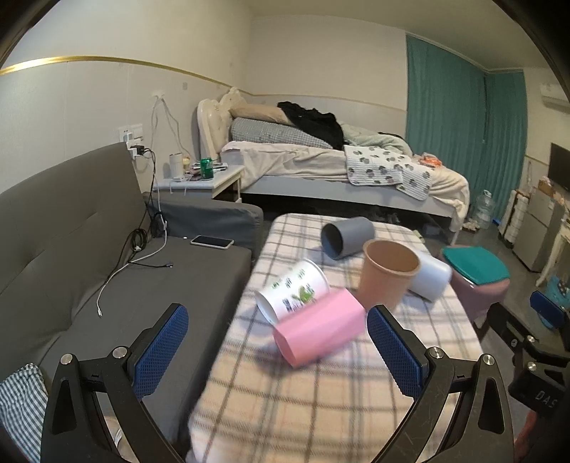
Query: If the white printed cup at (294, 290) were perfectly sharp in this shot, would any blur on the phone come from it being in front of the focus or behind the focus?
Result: Behind the focus.
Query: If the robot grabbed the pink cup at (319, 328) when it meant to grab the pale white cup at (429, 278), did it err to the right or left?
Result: Left.
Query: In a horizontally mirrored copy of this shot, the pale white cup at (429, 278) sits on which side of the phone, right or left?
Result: Left.
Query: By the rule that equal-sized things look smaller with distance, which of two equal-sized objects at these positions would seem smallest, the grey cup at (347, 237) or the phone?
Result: The phone.
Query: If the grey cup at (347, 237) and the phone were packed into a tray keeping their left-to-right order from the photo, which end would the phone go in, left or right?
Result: Left.
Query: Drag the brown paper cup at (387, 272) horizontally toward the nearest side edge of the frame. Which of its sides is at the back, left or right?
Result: Left.
